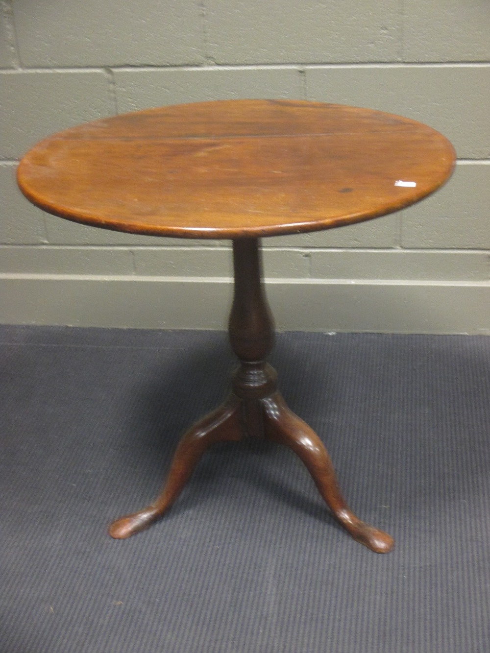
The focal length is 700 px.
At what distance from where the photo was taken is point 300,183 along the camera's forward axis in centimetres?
107

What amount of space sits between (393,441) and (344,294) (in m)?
0.53

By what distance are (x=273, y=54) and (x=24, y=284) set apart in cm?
104

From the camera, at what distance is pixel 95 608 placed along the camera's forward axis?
1.32 m

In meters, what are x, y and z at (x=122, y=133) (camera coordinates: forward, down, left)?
(1.36, -0.38, 0.24)

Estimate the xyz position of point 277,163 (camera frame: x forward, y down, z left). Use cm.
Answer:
(116, -27, -5)

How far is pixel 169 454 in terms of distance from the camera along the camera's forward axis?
5.55 feet

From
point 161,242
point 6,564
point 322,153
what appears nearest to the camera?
point 322,153

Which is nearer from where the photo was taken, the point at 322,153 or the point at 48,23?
the point at 322,153

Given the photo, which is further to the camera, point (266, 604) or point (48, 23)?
point (48, 23)

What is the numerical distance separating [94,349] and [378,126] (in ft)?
3.77

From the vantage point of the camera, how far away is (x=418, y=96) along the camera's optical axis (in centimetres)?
177

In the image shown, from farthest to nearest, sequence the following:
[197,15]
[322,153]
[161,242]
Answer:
[161,242] → [197,15] → [322,153]

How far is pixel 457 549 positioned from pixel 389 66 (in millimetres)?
1148

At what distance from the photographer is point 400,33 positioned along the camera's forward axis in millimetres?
1711

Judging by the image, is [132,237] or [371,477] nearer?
[371,477]

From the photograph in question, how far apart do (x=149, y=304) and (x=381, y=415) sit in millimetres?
801

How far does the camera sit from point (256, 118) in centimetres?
141

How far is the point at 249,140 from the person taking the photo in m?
1.28

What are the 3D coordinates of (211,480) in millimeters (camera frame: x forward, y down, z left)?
(1600, 352, 77)

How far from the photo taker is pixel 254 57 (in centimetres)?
178

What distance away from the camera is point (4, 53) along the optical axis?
186 cm

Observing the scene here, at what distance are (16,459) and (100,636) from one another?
569 millimetres
